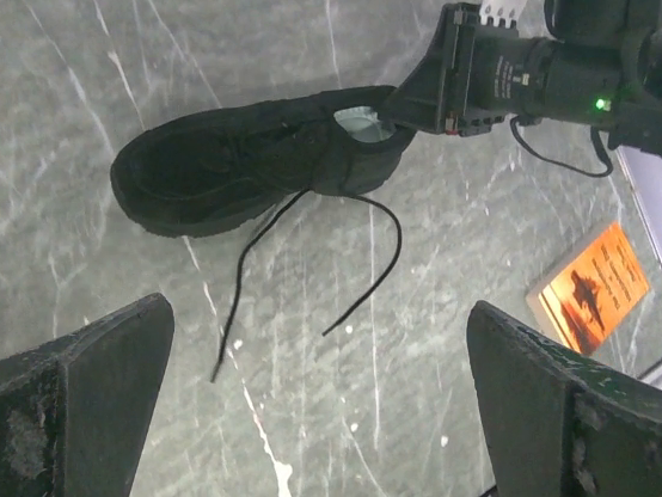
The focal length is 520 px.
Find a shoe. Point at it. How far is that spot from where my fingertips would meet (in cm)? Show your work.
Where the fingertips would meet: pixel (318, 303), depth ≈ 14.9 cm
Shoe: pixel (212, 167), depth ≈ 43.2 cm
Ahead = object depth − fingertip depth = 43.2 − 14.9 = 28.3 cm
Right of the fingertips ≈ -10.0 cm
Down from the fingertips ≈ -8.0 cm
Straight-line distance = √(ahead² + right² + down²) = √(28.3² + (-10.0)² + (-8.0)²) = 31.1 cm
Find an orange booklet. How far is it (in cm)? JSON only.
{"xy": [592, 289], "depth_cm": 63.6}
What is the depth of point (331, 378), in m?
0.503
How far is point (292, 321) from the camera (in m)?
0.496
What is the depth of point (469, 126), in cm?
41.8
